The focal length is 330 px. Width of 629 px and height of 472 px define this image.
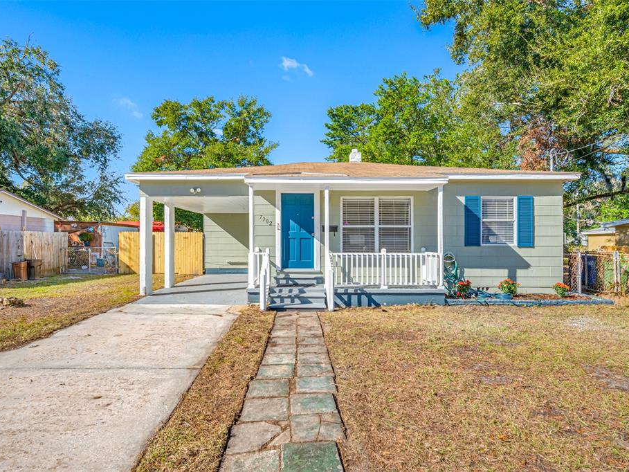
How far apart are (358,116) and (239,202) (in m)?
17.8

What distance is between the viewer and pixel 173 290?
8376 millimetres

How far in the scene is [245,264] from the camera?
11.4 metres

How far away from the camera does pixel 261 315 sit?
5.90 metres

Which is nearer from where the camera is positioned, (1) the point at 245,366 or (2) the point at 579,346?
(1) the point at 245,366

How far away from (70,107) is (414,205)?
18709 millimetres

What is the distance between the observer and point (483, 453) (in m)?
2.22

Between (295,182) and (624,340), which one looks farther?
(295,182)

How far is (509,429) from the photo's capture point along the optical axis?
251 centimetres

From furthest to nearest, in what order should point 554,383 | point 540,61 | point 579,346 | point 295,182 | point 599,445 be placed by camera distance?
point 540,61, point 295,182, point 579,346, point 554,383, point 599,445

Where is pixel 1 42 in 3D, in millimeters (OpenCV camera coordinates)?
(-14350, -8858, 14593)

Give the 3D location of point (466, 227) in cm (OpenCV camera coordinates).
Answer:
(343, -19, 772)

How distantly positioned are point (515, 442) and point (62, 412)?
3.43 metres

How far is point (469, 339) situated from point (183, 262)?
10695 mm

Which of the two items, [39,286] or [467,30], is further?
[467,30]

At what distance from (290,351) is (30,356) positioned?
3.13 m

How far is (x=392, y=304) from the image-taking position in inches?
268

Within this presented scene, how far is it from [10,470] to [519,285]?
8.79 meters

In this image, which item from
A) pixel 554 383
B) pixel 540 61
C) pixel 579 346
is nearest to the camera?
pixel 554 383

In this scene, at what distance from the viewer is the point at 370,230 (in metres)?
7.79

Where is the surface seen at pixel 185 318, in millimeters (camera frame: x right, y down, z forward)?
(-2292, 1447, 5758)

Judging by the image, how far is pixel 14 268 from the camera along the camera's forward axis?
10804 mm

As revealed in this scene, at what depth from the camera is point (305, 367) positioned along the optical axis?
364cm
